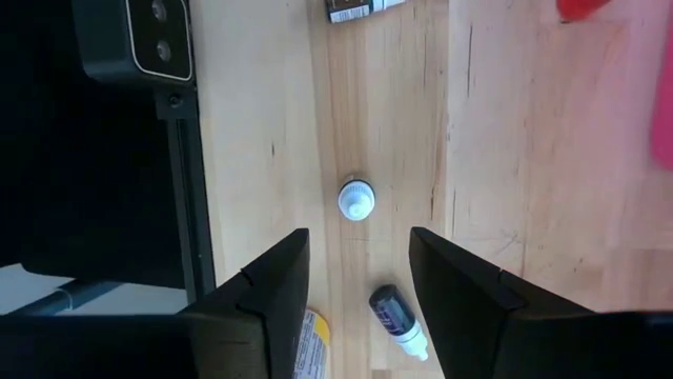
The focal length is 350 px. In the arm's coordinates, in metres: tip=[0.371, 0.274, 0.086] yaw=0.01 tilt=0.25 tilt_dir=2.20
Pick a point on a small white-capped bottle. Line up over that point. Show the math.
Small white-capped bottle: pixel (354, 200)
Going straight down, the gripper lands at: (374, 207)
Gap right in the picture: about -0.010 m
Gap up in the picture: about 0.004 m
Picture right, in the arm's axes = (cos(yaw), sin(yaw)) = (cos(0.01), sin(0.01)) = (1.000, 0.010)
Picture up, in the arm's axes = (-sin(yaw), cos(yaw)) = (-0.010, 1.000)
Move = gap right * picture right + gap up * picture up = -0.010 * (1.000, 0.010) + 0.004 * (-0.010, 1.000) = (-0.010, 0.004) m
Target = tip + move = (0.371, 0.274) + (-0.010, 0.004) = (0.361, 0.278) m
Length of the move = sqrt((-0.010)^2 + 0.004^2) = 0.011 m
Lined up already (within 0.02 m)? 0.011 < 0.02, so yes
